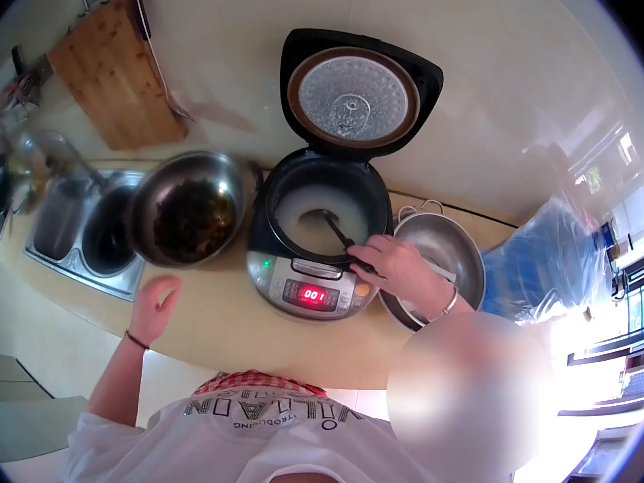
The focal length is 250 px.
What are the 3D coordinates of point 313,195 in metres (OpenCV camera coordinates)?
(-0.019, -0.100, 0.535)

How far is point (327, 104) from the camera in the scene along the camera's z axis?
16.07 inches

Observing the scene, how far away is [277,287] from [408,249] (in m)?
0.202

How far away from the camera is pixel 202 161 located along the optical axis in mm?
735

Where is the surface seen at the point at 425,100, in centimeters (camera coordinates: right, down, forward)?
(18.0, -23.9, 34.8)

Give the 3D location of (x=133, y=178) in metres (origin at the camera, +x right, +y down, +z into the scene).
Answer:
(-0.573, -0.196, 0.583)

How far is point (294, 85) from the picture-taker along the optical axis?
0.373 meters

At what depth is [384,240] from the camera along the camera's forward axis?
1.119 feet

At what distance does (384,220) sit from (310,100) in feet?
0.875

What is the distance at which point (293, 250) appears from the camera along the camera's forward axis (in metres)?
0.415

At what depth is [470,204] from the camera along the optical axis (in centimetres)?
73.7

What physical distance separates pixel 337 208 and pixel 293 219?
3.96 inches

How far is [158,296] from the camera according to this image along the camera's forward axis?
0.323m

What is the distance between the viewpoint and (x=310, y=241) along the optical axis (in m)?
0.544

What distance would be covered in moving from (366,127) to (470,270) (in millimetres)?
474

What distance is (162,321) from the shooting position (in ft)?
1.029
